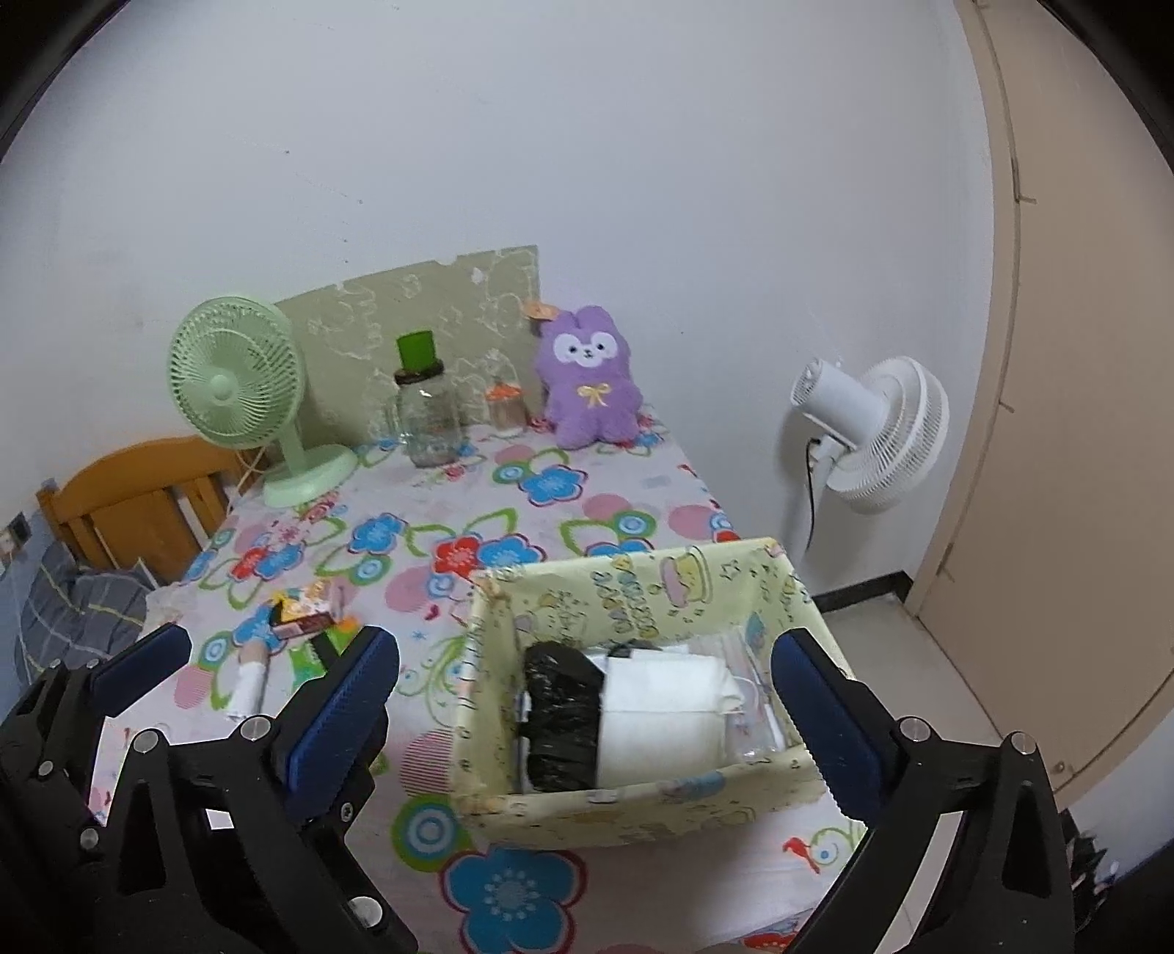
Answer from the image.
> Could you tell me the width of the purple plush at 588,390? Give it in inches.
Just about 4.7 inches.
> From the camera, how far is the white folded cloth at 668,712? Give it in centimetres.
About 23.0 centimetres from the camera.
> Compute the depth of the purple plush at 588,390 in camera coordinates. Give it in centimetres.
Roughly 60.6 centimetres from the viewpoint.
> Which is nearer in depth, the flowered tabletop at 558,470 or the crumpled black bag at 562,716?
It looks like the crumpled black bag is nearer.
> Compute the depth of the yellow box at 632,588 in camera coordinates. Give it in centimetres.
Roughly 28.7 centimetres.
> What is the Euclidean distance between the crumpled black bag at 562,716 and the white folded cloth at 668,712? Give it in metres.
Close to 0.064 metres.
